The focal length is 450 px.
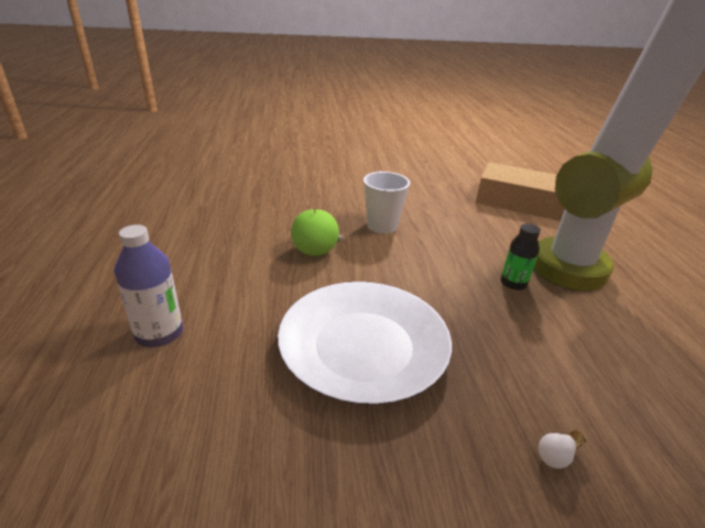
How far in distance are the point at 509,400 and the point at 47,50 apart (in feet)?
8.56

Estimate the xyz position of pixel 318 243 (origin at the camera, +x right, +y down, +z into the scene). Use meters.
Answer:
(-0.056, -0.034, 0.753)

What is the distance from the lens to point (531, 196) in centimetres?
95.0

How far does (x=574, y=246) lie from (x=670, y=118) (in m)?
0.22

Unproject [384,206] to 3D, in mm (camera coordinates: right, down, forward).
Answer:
(60, -106, 831)

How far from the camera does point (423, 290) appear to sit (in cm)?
72.7

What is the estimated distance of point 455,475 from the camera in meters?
0.47

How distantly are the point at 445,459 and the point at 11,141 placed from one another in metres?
1.32

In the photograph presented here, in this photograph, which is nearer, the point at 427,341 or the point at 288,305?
the point at 427,341

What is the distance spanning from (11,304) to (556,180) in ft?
2.74

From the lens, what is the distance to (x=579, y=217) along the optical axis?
2.279 feet

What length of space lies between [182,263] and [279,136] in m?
0.66

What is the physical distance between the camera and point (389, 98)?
1728 mm

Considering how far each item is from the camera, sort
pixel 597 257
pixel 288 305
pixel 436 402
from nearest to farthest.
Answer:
pixel 436 402
pixel 288 305
pixel 597 257

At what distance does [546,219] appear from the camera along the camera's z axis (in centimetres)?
95.6

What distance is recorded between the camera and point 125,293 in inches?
21.61

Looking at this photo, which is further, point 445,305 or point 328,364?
point 445,305

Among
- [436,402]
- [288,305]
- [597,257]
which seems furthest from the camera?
[597,257]

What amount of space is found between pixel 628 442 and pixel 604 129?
425mm

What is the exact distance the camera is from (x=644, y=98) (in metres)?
0.59

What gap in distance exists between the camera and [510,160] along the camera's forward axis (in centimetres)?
124.0

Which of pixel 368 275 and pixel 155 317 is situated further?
pixel 368 275

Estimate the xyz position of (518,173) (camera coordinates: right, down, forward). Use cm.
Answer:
(36.7, -20.1, 100.1)
